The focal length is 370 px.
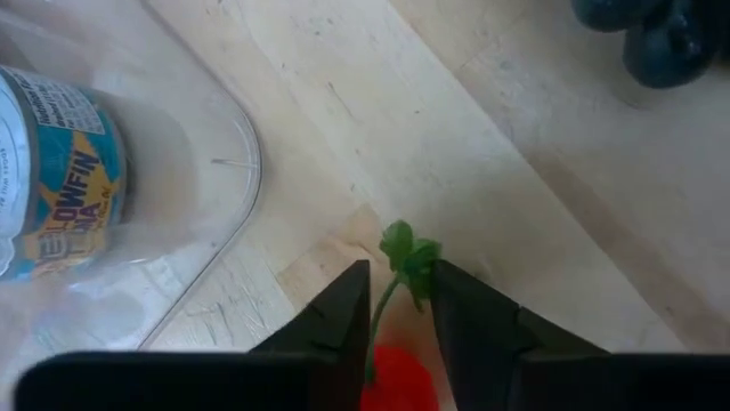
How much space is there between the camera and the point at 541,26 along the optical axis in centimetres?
9.0

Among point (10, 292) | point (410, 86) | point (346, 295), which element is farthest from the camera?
point (10, 292)

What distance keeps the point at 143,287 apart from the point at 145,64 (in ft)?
0.258

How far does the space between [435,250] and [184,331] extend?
9.2 centimetres

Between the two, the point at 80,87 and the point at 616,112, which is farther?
the point at 80,87

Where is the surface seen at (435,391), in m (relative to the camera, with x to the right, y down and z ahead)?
(0.019, 0.051, 0.102)

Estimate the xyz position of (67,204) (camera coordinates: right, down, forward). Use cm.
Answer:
(-9.4, -0.1, 11.5)

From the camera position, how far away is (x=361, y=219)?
4.18 inches

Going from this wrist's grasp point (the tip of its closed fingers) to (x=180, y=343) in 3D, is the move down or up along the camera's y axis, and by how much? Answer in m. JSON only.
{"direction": "down", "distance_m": 0.028}

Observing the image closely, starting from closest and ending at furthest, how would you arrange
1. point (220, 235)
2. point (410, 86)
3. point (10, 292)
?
point (410, 86)
point (220, 235)
point (10, 292)

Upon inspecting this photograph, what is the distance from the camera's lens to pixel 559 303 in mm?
91

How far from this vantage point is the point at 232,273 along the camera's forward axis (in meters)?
0.120

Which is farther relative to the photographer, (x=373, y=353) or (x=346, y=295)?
(x=373, y=353)

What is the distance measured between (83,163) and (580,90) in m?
0.147

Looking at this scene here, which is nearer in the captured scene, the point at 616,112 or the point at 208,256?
the point at 616,112

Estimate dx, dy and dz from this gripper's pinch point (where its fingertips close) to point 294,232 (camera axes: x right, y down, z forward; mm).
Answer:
(-32, -12, 3)

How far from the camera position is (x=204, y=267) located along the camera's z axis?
0.123m

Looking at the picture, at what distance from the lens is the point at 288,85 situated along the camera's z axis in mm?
111

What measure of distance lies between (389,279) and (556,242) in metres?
0.044

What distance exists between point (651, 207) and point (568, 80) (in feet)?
0.116

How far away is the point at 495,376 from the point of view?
2.57 inches

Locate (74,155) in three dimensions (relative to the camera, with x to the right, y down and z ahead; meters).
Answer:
(-0.093, -0.017, 0.116)

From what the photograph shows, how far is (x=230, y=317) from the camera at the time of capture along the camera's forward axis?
0.121m

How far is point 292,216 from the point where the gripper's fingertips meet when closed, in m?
0.037

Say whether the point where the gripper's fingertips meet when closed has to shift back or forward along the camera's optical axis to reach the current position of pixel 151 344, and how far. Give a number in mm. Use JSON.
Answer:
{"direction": "forward", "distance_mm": 23}

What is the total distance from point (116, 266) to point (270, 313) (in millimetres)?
66

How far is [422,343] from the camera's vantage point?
104 mm
